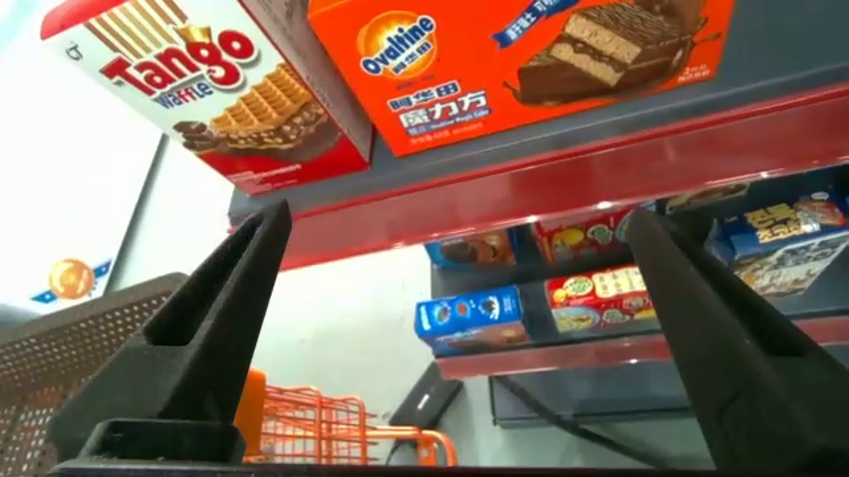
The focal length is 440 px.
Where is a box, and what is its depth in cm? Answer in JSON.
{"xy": [464, 70], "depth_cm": 20.6}
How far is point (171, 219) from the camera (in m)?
1.656
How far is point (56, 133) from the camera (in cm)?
149.5
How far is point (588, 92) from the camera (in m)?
0.221
